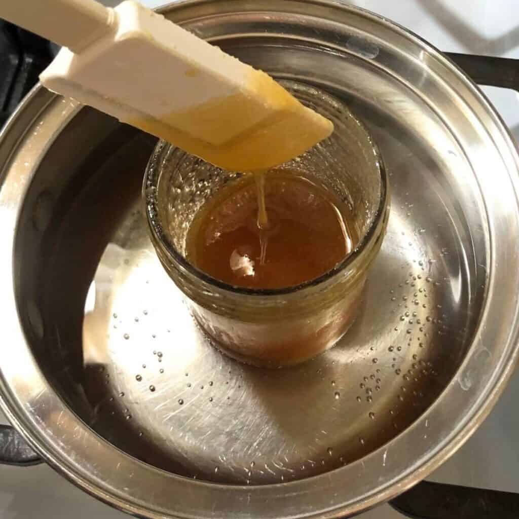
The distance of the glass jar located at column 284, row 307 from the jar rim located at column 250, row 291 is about 1.3 centimetres.
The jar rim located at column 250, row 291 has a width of 7.1 centimetres.
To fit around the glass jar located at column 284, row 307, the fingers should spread 8.6 centimetres.
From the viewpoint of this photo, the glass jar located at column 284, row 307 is 27.8 centimetres away.
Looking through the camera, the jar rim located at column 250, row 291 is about 27.2 centimetres away.
